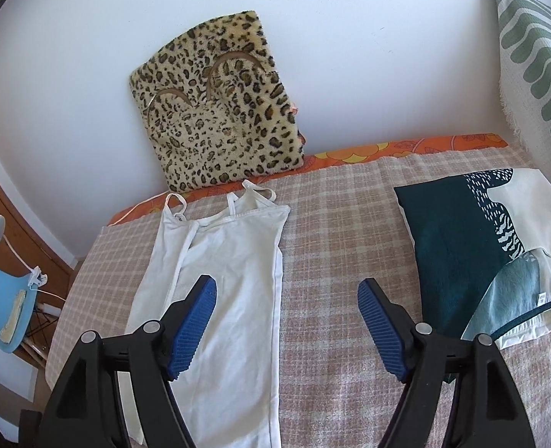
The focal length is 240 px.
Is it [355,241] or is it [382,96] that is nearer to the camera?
[355,241]

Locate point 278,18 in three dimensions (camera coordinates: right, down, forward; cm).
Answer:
(0.1, -41.9, 34.8)

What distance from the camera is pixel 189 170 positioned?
53.1 centimetres

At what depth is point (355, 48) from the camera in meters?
0.365

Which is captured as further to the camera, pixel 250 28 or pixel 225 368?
pixel 250 28

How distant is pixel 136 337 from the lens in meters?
0.064

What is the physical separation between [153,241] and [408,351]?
51.5 centimetres

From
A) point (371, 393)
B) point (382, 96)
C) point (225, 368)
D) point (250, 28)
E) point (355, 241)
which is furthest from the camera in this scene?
point (382, 96)

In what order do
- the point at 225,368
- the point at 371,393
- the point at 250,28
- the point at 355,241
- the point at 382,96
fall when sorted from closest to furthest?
the point at 371,393, the point at 225,368, the point at 355,241, the point at 250,28, the point at 382,96

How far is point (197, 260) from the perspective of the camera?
360 mm

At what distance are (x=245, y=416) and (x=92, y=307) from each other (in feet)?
1.457

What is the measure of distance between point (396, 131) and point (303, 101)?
222 mm

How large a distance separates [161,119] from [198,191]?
20.4 cm

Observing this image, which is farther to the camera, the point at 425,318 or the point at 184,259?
the point at 184,259

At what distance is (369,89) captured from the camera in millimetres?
418

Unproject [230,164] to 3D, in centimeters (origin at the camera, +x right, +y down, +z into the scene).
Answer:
(-9.7, -12.7, 49.1)

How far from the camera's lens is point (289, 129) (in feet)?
1.401

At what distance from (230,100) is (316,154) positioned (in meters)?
0.213

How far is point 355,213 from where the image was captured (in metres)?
0.325

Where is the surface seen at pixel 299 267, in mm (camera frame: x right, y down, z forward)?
(30, 56, 297)

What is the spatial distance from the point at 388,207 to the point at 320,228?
0.103 meters

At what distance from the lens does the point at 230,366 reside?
0.229 meters

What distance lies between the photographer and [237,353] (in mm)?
239
